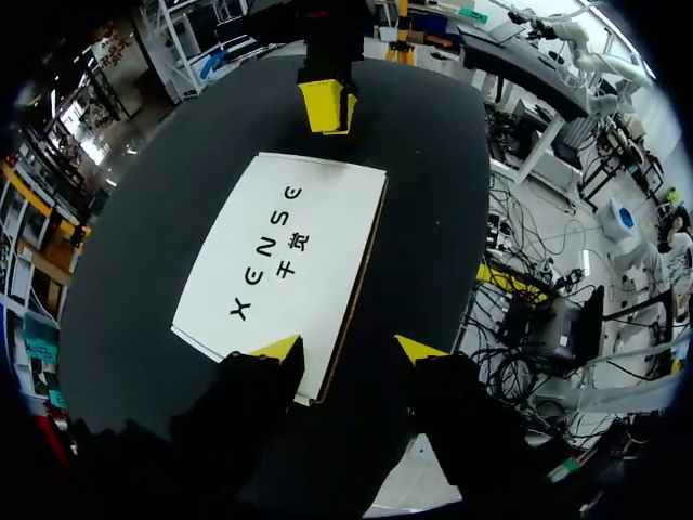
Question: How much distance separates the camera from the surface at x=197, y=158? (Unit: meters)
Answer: 0.281 m

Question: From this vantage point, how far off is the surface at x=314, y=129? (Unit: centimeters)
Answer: 14.8 cm

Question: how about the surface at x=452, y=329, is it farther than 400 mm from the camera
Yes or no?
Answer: no

